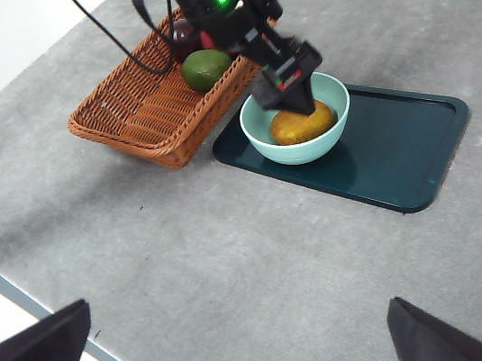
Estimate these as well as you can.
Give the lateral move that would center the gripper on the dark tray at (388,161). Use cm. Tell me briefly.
16cm right or so.

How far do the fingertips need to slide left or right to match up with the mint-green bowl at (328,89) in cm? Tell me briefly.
Roughly 10cm right.

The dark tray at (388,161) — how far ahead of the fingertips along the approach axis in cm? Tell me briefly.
Looks like 32cm.

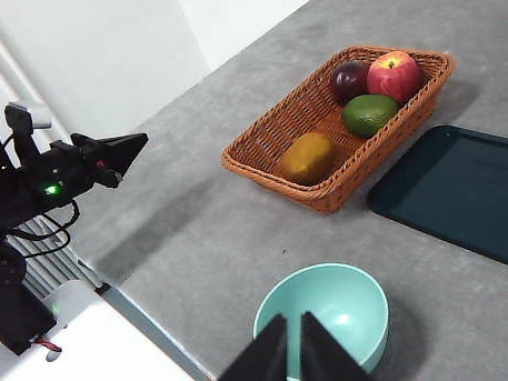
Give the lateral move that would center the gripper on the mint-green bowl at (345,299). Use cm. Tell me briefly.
5cm right or so.

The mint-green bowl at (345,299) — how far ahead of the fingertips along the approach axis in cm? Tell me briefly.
Looks like 31cm.

